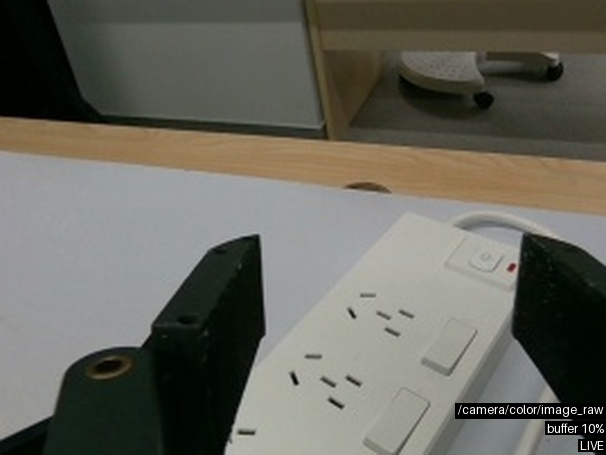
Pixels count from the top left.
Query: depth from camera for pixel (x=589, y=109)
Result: Pixel (x=589, y=109) lies at roughly 1.51 meters from the camera.
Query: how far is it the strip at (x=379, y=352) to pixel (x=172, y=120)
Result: The actual distance between the strip at (x=379, y=352) and pixel (x=172, y=120) is close to 1.55 meters.
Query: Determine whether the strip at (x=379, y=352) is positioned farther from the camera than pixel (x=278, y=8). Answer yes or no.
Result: No
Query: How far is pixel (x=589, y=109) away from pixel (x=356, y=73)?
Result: Going straight from pixel (x=589, y=109) to pixel (x=356, y=73) covers 0.77 meters.
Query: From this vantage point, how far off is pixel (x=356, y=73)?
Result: From the lens, pixel (x=356, y=73) is about 1.65 meters away.
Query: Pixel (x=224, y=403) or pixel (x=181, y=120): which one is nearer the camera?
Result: Between pixel (x=224, y=403) and pixel (x=181, y=120), the one more in the foreground is pixel (x=224, y=403).
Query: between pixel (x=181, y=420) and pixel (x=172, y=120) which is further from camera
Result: Between pixel (x=181, y=420) and pixel (x=172, y=120), the one lying at greater depth is pixel (x=172, y=120).
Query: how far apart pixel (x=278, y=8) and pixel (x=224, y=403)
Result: The real-world distance between pixel (x=278, y=8) and pixel (x=224, y=403) is approximately 1.39 meters.
